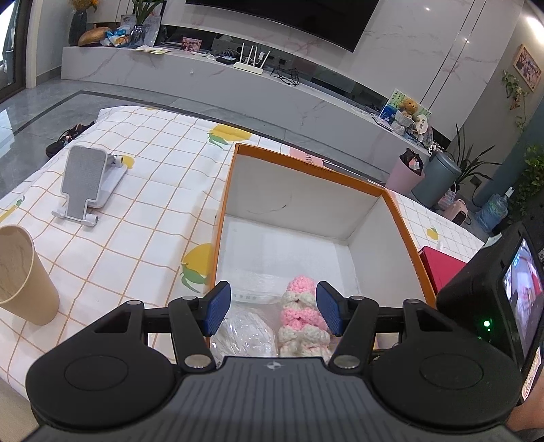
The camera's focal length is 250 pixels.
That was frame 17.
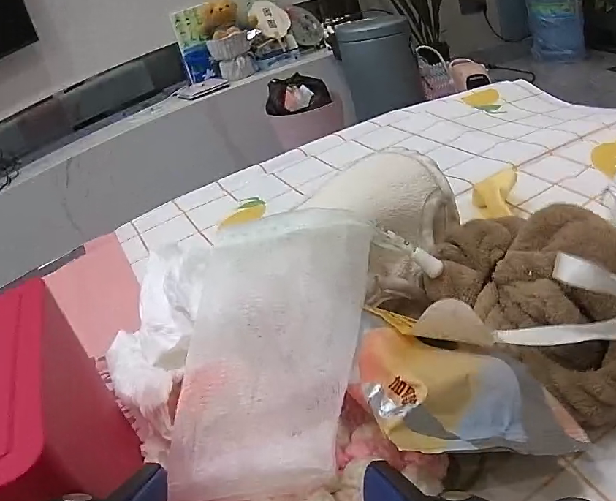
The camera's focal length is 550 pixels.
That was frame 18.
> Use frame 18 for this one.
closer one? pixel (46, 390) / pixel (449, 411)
pixel (46, 390)
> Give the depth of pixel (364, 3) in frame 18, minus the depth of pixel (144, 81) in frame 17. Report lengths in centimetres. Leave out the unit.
66
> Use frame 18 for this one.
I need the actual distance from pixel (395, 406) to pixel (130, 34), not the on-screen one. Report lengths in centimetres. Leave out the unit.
185
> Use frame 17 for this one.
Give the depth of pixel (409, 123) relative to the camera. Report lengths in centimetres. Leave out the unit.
160
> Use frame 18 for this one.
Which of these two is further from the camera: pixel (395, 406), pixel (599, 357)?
pixel (599, 357)
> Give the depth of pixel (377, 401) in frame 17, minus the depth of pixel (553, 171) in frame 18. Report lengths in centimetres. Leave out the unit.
-38
